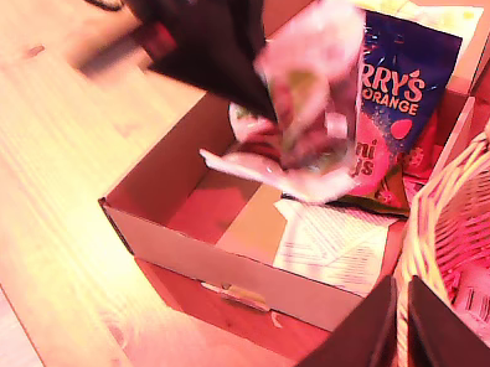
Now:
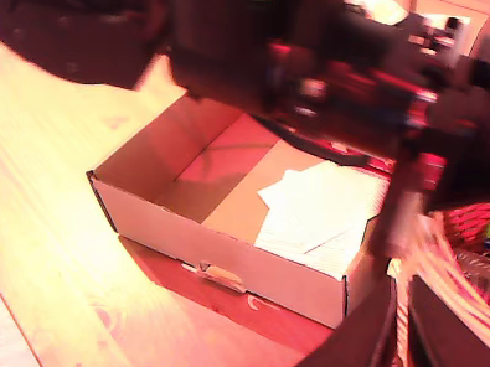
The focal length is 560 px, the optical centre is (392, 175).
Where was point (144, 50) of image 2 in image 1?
moved
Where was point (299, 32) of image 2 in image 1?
moved
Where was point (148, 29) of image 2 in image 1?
moved
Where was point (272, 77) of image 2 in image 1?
moved
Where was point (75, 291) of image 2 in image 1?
[88, 308]
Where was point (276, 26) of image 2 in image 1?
moved
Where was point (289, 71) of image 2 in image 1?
moved
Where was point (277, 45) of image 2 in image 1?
moved
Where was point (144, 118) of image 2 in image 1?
[155, 124]
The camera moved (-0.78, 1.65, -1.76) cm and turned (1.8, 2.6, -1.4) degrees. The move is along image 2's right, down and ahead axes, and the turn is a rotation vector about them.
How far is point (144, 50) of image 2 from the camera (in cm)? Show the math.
Match in image 1: it moved, so can't triangulate
Estimated depth ≈ 23.0 cm
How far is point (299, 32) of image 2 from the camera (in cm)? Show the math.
Match in image 1: it moved, so can't triangulate
Estimated depth ≈ 22.3 cm
